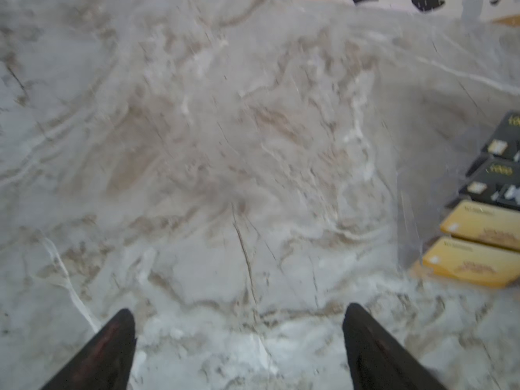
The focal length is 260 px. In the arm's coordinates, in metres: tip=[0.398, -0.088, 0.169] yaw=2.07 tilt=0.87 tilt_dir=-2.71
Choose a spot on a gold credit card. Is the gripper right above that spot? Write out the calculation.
Gold credit card: pixel (517, 230)
Where the gripper would land: (225, 301)
Error right in the image: about 0.233 m
Error up in the image: about 0.049 m
Image right, in the arm's axes = (cos(yaw), sin(yaw)) = (cos(2.07), sin(2.07)) = (-0.479, 0.878)
Image up, in the arm's axes = (-sin(yaw), cos(yaw)) = (-0.878, -0.479)
Move = error right * image right + error up * image up = 0.233 * (-0.479, 0.878) + 0.049 * (-0.878, -0.479) = (-0.155, 0.181) m
New position = tip + move = (0.398, -0.088) + (-0.155, 0.181) = (0.243, 0.093) m
Length of the move = sqrt((-0.155)^2 + 0.181^2) = 0.238 m
Lined up (within 0.02 m)? 0.238 >= 0.02, so no
